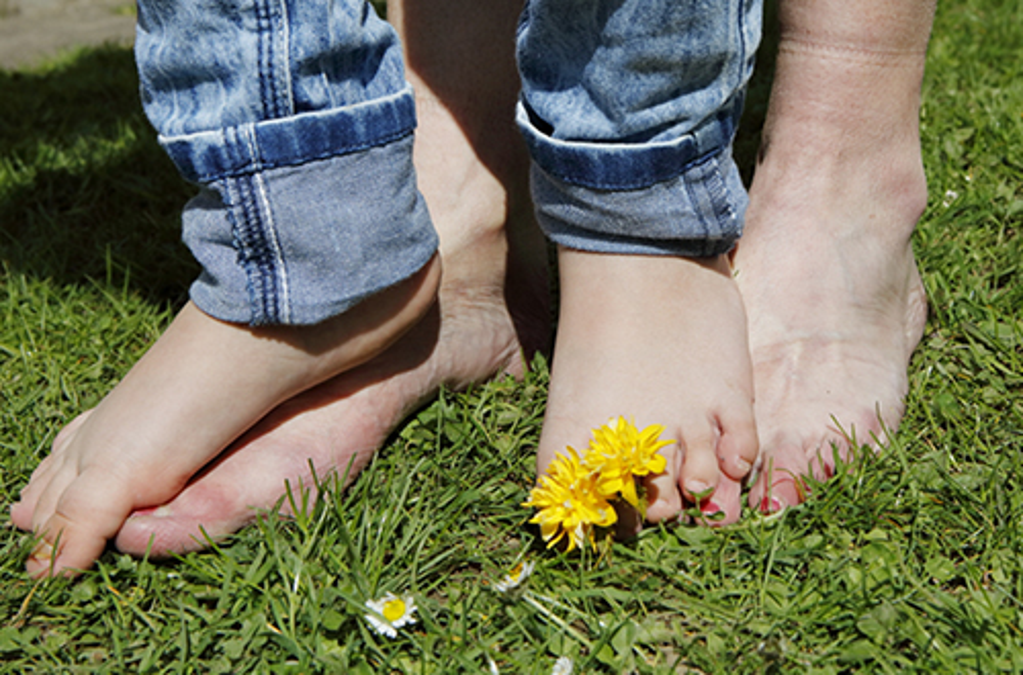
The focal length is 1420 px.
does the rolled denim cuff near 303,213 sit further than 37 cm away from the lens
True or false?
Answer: True
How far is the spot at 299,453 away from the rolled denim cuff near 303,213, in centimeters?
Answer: About 10.6 cm
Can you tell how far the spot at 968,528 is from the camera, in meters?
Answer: About 0.529 m
